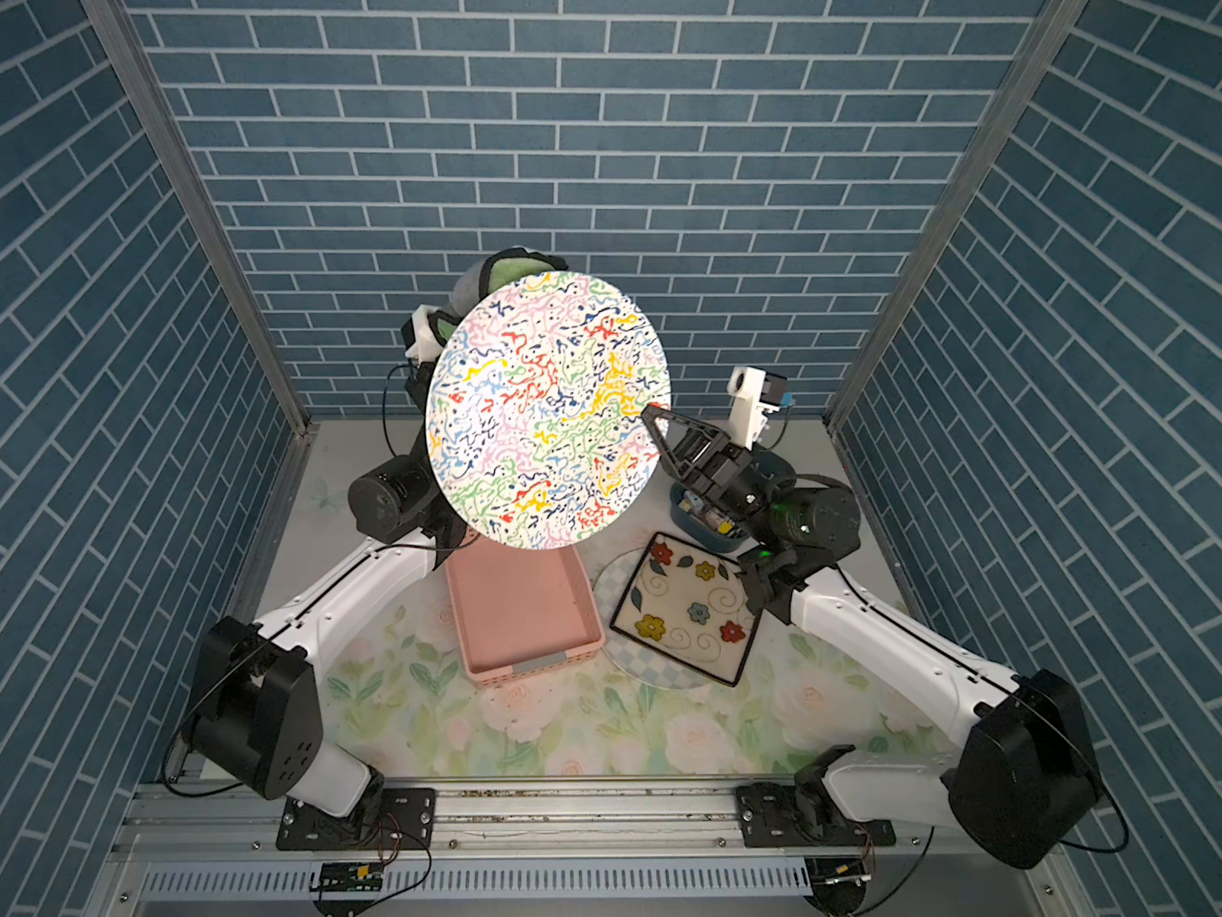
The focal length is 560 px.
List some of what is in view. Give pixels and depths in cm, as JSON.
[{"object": "round checkered plate", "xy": [654, 665], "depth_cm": 88.5}]
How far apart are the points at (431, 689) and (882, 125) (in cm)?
107.6
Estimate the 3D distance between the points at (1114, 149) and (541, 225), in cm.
73.2
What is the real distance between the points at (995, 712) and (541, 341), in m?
0.457
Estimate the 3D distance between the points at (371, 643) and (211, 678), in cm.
47.9
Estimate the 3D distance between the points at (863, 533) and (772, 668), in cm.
35.4
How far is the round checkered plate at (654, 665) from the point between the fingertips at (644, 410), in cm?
49.1
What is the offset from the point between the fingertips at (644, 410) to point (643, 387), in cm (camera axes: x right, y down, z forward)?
-0.4, -2.2, -1.2
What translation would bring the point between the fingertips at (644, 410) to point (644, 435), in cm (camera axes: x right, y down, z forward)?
0.1, 2.5, 0.3
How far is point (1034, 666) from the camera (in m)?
0.768
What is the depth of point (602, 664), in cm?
88.4
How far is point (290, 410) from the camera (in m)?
1.215
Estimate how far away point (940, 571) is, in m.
0.952
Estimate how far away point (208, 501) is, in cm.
93.8
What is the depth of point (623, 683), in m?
0.870
